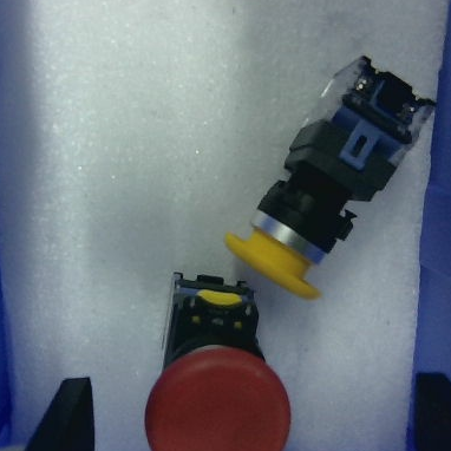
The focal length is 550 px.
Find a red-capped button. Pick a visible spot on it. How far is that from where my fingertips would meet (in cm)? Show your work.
Where the fingertips would meet: pixel (249, 392), depth ≈ 16.0 cm
Red-capped button: pixel (219, 409), depth ≈ 14.0 cm
Forward = object depth - fingertip depth = 14.0 - 16.0 = -2.0 cm
Right of the fingertips ≈ -0.9 cm
Down from the fingertips ≈ -0.3 cm
Total distance = √(forward² + right² + down²) = √((-2.0)² + (-0.9)² + (-0.3)²) = 2.2 cm
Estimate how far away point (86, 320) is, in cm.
21.2
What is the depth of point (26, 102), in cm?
19.9
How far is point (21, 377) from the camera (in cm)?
21.2
